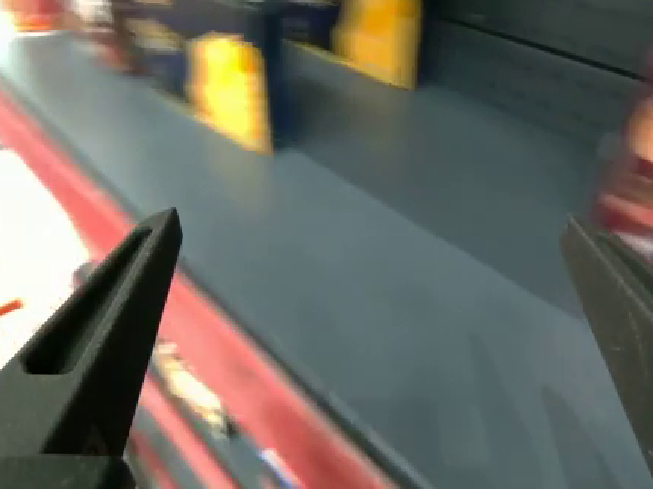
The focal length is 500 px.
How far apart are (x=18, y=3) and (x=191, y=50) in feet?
0.961

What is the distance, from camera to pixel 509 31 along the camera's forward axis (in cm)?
37.9

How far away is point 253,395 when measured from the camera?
273 millimetres

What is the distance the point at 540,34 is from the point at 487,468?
12.13 inches

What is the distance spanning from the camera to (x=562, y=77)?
367mm

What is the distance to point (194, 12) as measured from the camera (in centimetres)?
34.5

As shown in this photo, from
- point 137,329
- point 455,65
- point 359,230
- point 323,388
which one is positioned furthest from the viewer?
point 455,65

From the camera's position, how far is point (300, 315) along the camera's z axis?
0.274 m

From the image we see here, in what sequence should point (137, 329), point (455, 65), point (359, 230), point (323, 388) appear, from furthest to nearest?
point (455, 65)
point (359, 230)
point (323, 388)
point (137, 329)

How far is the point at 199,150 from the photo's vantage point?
1.266ft

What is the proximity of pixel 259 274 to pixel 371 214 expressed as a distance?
0.085m

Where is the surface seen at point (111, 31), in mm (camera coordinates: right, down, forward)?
(-192, -191, 445)

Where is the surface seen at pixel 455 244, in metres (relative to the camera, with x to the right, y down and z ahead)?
(0.079, 0.000, 0.305)

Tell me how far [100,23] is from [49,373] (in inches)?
18.08

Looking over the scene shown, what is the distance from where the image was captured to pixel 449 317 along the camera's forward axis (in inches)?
10.64

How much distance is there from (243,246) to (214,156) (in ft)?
0.329

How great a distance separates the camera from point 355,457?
0.229m

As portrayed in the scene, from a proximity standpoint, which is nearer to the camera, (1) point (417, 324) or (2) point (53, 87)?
(1) point (417, 324)

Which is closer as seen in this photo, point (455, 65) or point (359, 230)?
point (359, 230)

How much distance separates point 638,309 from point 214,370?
250 millimetres

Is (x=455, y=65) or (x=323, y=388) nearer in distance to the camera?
(x=323, y=388)

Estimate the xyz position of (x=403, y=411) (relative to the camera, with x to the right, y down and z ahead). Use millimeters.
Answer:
(37, 80, 237)

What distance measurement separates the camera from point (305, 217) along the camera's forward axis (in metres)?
0.329
